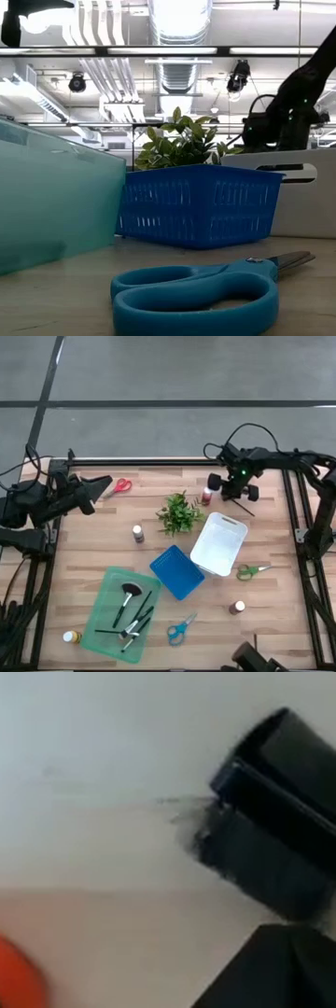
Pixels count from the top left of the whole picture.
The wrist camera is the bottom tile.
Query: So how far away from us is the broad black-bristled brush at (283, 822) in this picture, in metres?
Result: Around 0.094 metres.
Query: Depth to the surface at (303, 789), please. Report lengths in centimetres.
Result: 9.2 centimetres from the camera.
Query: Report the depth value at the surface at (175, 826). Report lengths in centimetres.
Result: Approximately 10.6 centimetres.
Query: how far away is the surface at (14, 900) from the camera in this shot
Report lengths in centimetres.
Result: Looks like 12.7 centimetres.
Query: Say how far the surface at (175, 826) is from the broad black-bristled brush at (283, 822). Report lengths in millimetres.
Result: Just about 20 millimetres.
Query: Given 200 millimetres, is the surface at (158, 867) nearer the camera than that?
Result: yes
